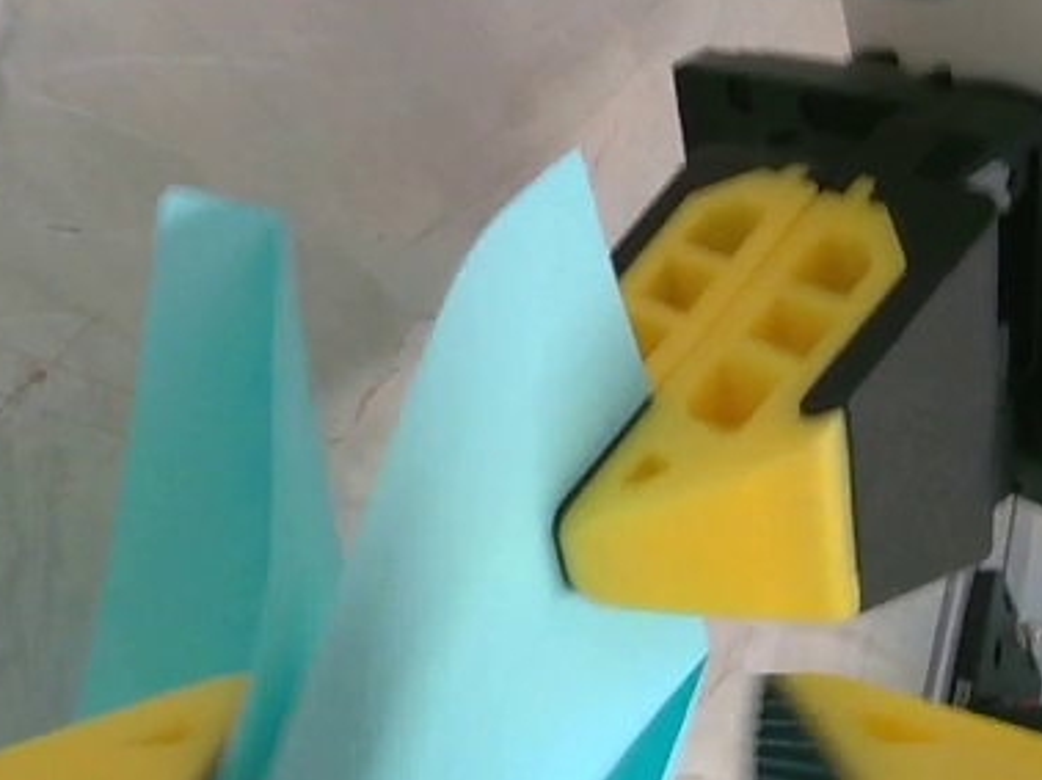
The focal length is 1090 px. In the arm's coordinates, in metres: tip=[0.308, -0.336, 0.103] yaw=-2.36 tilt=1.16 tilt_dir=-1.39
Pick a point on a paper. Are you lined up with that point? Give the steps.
Paper: pixel (221, 563)
Where the gripper would land, going straight down: (14, 750)
Gap right in the image ≈ 0.013 m
Gap up in the image ≈ 0.023 m
Image right, in the arm's axes = (cos(yaw), sin(yaw)) = (cos(-2.36), sin(-2.36)) = (-0.710, -0.704)
Image up, in the arm's axes = (-sin(yaw), cos(yaw)) = (0.704, -0.710)
Move = gap right × image right + gap up × image up = 0.013 × (-0.710, -0.704) + 0.023 × (0.704, -0.710) = (0.007, -0.025) m
New position = tip + move = (0.308, -0.336) + (0.007, -0.025) = (0.315, -0.361) m
Length of the move = √(0.007² + (-0.025)²) = 0.026 m
Lined up (within 0.02 m)? 0.026 ≥ 0.02, so no
